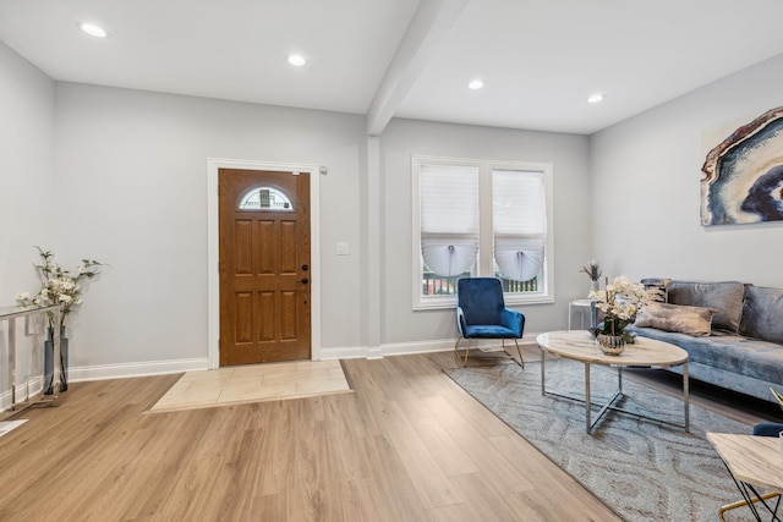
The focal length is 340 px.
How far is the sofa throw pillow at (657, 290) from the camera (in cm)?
354.9
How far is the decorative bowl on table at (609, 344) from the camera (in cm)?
235.7
